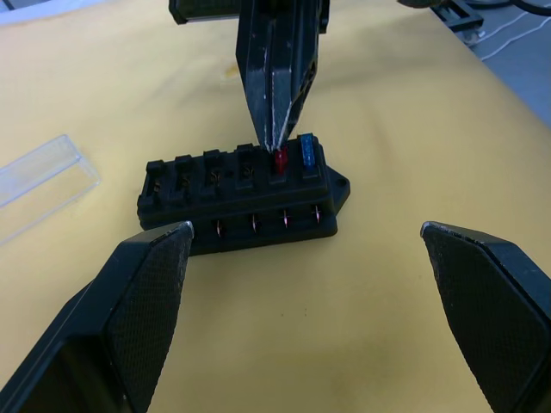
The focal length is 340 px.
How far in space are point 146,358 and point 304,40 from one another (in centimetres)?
11.7

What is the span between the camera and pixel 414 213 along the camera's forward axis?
0.16m

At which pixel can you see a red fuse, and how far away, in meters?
(280,160), 0.147 meters

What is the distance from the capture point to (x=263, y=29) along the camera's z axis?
0.430 ft

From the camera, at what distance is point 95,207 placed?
19.9cm

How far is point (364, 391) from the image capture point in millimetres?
117

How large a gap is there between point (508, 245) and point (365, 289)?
74mm

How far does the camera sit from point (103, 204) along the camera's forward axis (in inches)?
7.84

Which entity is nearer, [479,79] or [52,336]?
[52,336]

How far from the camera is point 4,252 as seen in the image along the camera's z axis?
0.19 meters

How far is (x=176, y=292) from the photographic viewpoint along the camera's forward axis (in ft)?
0.29

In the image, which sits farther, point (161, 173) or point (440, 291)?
point (161, 173)

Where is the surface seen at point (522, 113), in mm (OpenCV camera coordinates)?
(140, -52, 190)

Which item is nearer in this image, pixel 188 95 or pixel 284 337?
pixel 284 337

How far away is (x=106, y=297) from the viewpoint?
0.06m

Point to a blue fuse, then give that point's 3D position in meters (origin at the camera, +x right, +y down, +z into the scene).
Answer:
[307, 152], at (0.014, -0.022, 0.146)

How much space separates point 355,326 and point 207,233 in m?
0.08

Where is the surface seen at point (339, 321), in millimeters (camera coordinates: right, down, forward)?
(25, 47, 135)

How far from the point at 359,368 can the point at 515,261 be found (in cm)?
7.4
